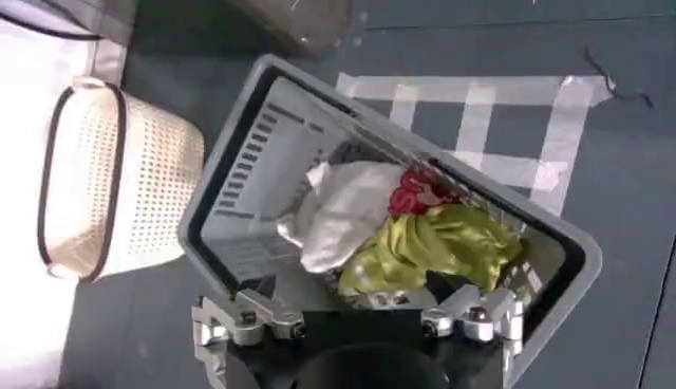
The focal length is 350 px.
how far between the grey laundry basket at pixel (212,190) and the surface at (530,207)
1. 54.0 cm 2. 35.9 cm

2. 35.9 cm

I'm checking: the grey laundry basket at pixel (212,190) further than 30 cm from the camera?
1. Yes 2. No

1. Yes

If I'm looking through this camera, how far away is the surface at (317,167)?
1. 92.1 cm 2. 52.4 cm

2. 52.4 cm

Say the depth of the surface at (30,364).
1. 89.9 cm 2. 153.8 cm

1. 89.9 cm

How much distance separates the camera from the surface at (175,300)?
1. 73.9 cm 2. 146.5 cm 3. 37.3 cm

1. 73.9 cm

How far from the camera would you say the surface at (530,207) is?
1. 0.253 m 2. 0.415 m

1. 0.253 m

